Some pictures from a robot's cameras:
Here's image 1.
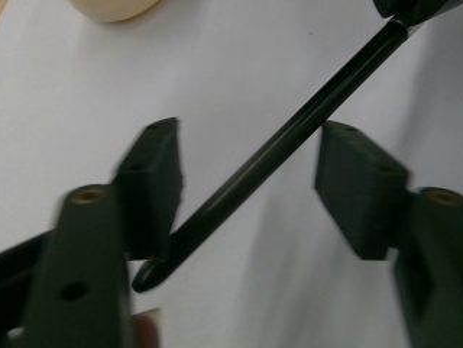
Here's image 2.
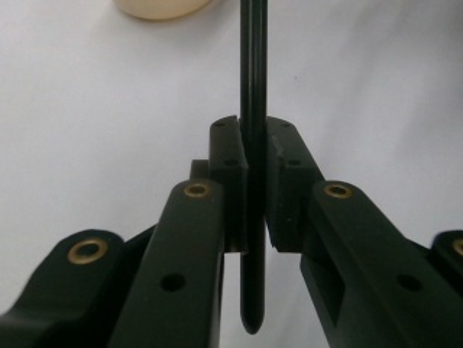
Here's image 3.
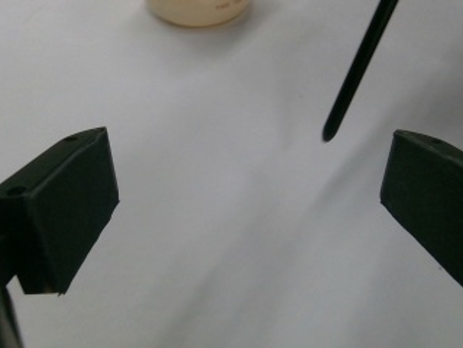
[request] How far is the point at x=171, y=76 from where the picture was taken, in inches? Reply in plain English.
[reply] The point at x=171, y=76 appears at a camera distance of 9.7 inches.
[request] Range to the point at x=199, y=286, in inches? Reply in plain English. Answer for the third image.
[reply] As far as I can tell, the point at x=199, y=286 is 6.5 inches from the camera.
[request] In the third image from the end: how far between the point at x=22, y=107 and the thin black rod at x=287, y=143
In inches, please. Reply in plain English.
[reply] As the crow flies, the point at x=22, y=107 to the thin black rod at x=287, y=143 is 9.7 inches.
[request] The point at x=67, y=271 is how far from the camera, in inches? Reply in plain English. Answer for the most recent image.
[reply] The distance between the lens and the point at x=67, y=271 is 2.7 inches.
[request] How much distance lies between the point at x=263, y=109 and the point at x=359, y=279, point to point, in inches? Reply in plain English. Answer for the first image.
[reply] The actual distance between the point at x=263, y=109 and the point at x=359, y=279 is close to 3.6 inches.
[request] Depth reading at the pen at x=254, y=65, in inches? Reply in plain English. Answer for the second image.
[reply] Seen from the camera, the pen at x=254, y=65 lies at a depth of 3.2 inches.
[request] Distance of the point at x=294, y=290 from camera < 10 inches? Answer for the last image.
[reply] yep
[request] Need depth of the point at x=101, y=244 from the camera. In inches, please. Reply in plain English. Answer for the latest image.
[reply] Looking through the camera, the point at x=101, y=244 is about 6.9 inches away.
